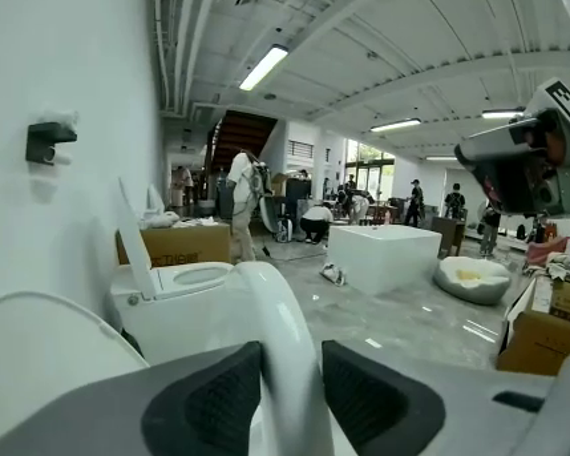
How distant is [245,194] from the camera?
237.1 centimetres

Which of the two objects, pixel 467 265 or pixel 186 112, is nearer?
pixel 467 265

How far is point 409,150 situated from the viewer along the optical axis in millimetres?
5808

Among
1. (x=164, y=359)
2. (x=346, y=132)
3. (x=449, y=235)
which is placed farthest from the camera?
(x=346, y=132)

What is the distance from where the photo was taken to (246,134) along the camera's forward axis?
4920 millimetres

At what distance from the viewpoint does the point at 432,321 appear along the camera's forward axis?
1.367 meters

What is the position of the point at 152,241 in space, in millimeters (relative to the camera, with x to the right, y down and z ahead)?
(-922, 81, 1255)

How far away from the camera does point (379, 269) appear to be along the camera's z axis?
5.911 ft

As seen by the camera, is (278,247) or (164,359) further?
(278,247)

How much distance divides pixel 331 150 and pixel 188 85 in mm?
3991

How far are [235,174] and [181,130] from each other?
158.14 inches

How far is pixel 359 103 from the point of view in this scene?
11.108ft

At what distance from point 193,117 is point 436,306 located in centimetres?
559.2

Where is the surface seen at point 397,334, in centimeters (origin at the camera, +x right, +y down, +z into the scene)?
(83.3, 77.8, 123.5)

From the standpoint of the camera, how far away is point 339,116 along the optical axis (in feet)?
14.791

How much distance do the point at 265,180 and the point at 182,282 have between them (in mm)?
1642

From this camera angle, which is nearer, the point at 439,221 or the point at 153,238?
the point at 153,238

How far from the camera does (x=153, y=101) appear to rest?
2448mm

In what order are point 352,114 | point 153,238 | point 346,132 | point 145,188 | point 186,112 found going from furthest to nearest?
point 346,132 > point 352,114 > point 186,112 > point 145,188 > point 153,238

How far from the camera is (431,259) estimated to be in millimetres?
2321

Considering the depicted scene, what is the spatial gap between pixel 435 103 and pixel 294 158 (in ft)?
11.488

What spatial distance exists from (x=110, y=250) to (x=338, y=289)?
77.30 inches

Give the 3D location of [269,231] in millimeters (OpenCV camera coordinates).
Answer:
(-366, 89, 4597)
